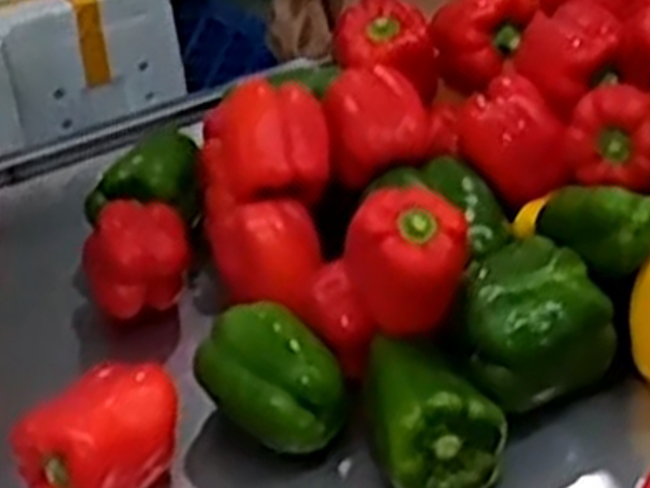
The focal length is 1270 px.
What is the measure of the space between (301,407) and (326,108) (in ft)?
0.867

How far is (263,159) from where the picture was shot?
932mm

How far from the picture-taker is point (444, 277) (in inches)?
30.84

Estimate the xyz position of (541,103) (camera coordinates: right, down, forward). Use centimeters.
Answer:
(16.0, -10.3, 92.1)

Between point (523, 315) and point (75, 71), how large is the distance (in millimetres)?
1771

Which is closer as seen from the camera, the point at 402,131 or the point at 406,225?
the point at 406,225

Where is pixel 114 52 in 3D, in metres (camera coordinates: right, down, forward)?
(-0.406, -0.372, 2.467)

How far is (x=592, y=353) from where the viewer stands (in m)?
0.848

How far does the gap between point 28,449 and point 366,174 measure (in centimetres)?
32.3

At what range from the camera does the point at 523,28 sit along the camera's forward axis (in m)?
1.006

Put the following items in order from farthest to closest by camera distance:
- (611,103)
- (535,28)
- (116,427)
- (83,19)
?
(83,19)
(535,28)
(611,103)
(116,427)

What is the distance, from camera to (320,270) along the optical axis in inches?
35.22

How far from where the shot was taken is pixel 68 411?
789 mm

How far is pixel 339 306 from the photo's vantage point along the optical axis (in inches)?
34.56

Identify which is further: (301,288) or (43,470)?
(301,288)

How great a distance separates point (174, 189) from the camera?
3.294 feet

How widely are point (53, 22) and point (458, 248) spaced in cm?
173.6

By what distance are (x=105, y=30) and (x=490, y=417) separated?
5.971 ft

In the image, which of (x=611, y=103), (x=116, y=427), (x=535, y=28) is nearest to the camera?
(x=116, y=427)

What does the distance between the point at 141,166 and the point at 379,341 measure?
0.284 metres

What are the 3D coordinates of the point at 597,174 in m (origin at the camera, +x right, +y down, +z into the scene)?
(0.194, -0.049, 0.891)

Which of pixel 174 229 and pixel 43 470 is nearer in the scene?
pixel 43 470

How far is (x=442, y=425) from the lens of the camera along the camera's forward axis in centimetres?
77.1
